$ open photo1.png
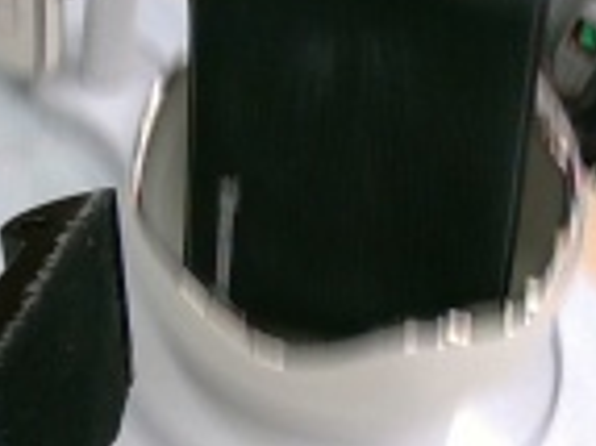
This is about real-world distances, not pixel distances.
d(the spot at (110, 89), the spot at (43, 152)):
3.8 centimetres
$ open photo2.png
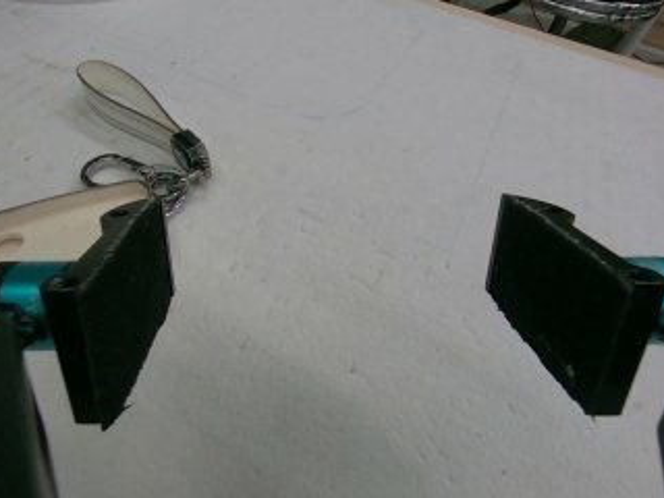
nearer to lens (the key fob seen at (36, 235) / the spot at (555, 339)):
the spot at (555, 339)
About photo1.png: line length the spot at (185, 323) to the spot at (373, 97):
7.9 centimetres
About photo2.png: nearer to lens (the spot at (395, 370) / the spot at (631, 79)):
the spot at (395, 370)
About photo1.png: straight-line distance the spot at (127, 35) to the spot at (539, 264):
19.6 centimetres
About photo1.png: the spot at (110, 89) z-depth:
37.5 centimetres
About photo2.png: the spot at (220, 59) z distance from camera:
26.6 centimetres
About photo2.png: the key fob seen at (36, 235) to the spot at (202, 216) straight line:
6.2 centimetres
